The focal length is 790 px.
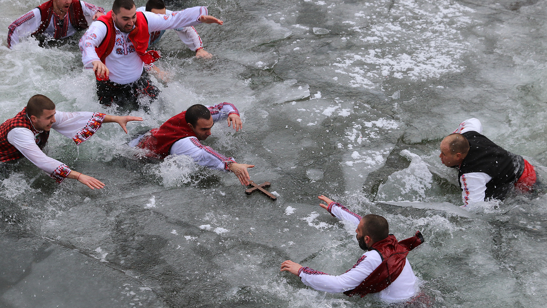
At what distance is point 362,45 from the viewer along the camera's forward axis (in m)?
11.4

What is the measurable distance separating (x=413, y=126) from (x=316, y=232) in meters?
2.83

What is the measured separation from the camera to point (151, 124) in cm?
868

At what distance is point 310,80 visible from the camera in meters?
10.1

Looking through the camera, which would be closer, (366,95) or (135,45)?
(135,45)

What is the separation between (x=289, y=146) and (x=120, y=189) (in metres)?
2.01

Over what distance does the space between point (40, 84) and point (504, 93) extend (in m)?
5.66

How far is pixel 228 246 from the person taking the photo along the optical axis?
19.7ft

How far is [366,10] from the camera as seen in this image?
43.4 feet

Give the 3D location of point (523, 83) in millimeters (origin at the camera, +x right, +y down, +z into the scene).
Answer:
(3168, -894, 9953)

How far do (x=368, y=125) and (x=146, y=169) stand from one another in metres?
2.63

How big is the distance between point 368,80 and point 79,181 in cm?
469

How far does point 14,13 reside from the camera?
1275cm

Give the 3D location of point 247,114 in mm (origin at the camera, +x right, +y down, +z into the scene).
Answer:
(-298, -457, 9086)

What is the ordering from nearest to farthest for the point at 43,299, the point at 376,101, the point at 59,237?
1. the point at 43,299
2. the point at 59,237
3. the point at 376,101

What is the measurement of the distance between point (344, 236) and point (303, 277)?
3.66 ft

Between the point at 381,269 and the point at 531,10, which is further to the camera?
the point at 531,10

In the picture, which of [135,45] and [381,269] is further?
[135,45]

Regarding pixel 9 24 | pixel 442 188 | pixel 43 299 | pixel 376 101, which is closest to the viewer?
pixel 43 299

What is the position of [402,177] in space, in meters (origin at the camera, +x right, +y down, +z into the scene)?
(1.21, 0.22, 7.36)

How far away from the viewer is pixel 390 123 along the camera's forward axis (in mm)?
8773

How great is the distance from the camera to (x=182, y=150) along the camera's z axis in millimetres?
7145

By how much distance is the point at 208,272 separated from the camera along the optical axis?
5.57 metres
